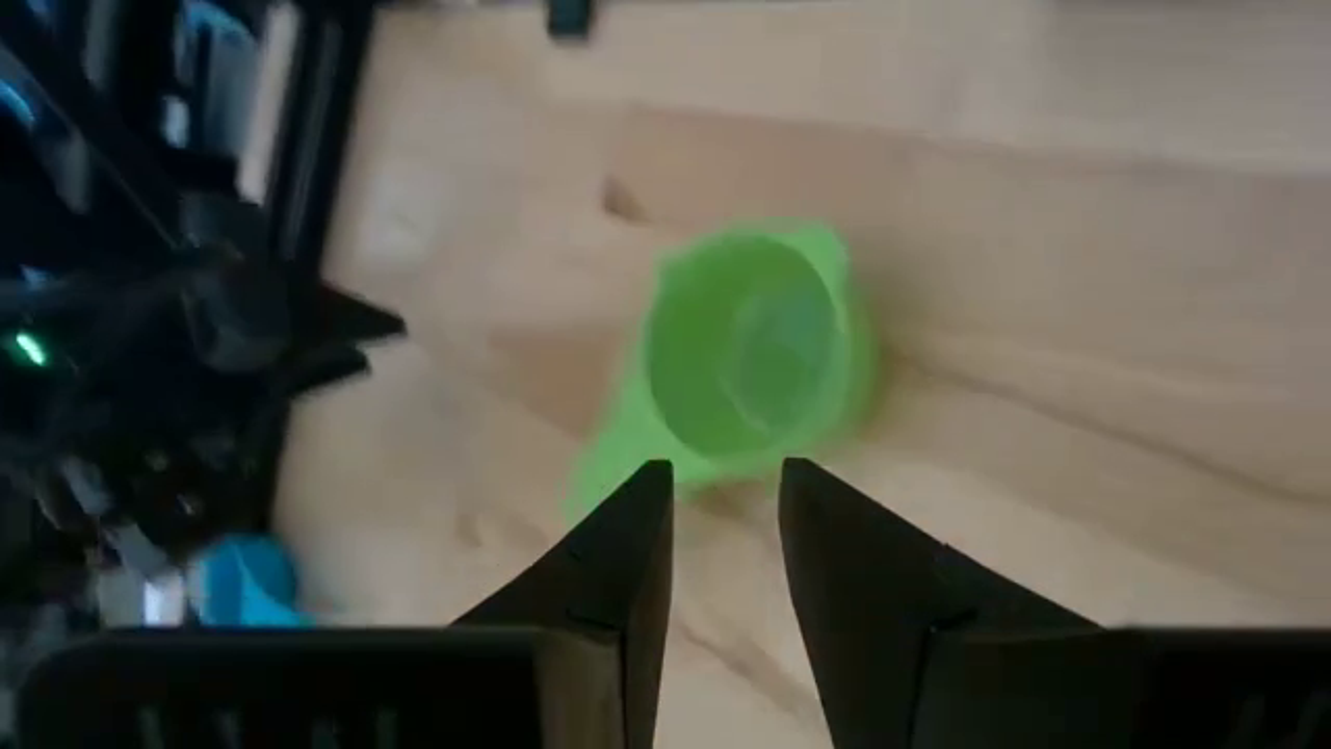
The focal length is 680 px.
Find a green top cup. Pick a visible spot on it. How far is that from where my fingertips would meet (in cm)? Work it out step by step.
Where the fingertips would meet: pixel (733, 499), depth ~ 11.0 cm
Green top cup: pixel (745, 383), depth ~ 21.8 cm
Ahead = object depth - fingertip depth = 21.8 - 11.0 = 10.8 cm
Right of the fingertips ~ 1.4 cm
Down from the fingertips ~ -1.8 cm
Total distance = sqrt(ahead**2 + right**2 + down**2) = sqrt(10.8**2 + 1.4**2 + (-1.8)**2) = 11.0 cm
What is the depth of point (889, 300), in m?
0.203
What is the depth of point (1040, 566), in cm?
17.4
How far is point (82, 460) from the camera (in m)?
0.237
